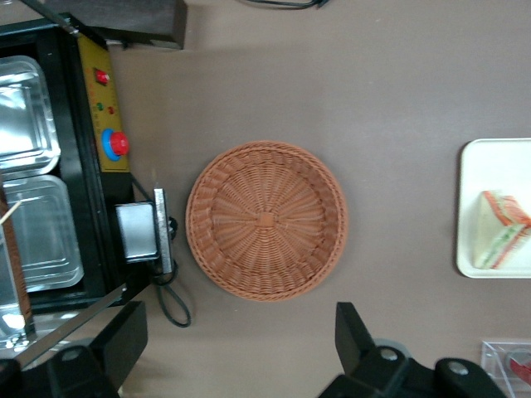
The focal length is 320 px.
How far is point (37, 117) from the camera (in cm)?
51.8
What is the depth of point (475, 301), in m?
0.63
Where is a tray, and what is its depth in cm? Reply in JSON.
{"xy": [493, 163], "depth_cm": 60.2}
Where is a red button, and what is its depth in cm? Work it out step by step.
Pixel: (119, 140)
Endpoints: (119, 132), (119, 155)
Size in the image = 155 - 132 = 23 px
Real size ≈ 4.1 cm
Depth = focal length · real size / size in the image = 320 · 4.1 / 23 = 57.0 cm
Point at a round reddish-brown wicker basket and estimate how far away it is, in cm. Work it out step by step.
Pixel: (268, 219)
Endpoints: (186, 220), (347, 220)
Size in the image = 347 - 186 = 161 px
Real size ≈ 29.1 cm
Depth = focal length · real size / size in the image = 320 · 29.1 / 161 = 57.8 cm
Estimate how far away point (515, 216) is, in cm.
52.5
